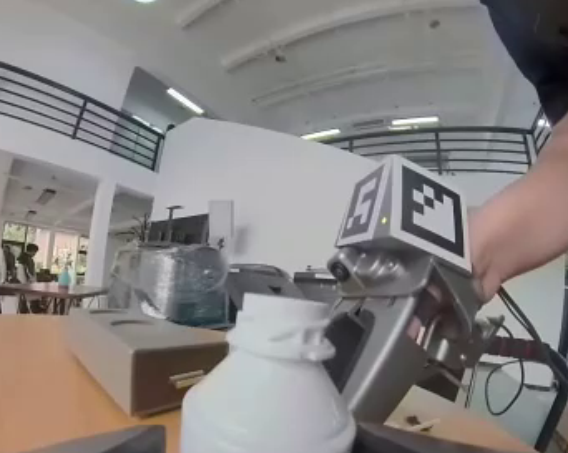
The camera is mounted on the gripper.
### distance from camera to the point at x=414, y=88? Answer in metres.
7.06

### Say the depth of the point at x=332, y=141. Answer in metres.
6.11

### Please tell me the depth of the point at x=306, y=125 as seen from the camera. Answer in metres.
9.41

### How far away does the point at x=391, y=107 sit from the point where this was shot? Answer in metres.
7.96

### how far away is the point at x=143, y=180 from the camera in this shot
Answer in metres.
5.29

